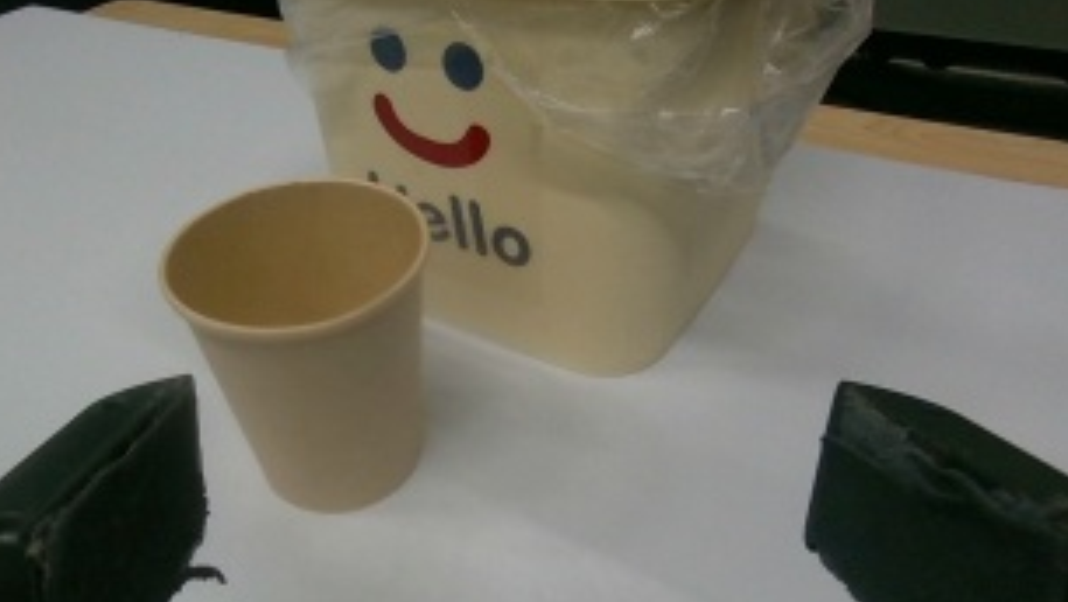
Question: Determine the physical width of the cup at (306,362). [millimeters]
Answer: Approx. 58mm

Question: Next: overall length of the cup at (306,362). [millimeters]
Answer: Approx. 97mm

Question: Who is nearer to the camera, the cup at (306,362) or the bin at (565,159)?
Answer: The cup

